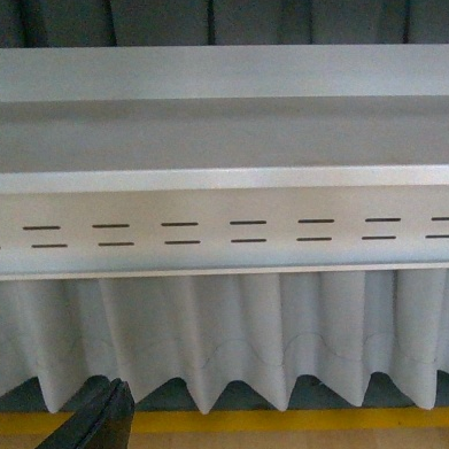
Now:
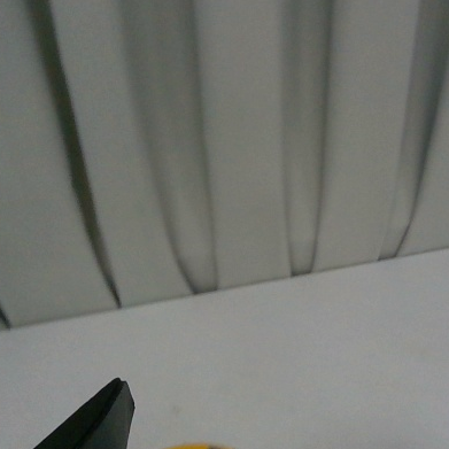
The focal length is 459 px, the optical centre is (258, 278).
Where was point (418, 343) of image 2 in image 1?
out of view
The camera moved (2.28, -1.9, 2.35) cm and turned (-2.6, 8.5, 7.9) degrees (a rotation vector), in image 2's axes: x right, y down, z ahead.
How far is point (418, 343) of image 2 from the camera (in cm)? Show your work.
Same point in image 1: out of view, so can't triangulate
Depth ≈ 49.7 cm
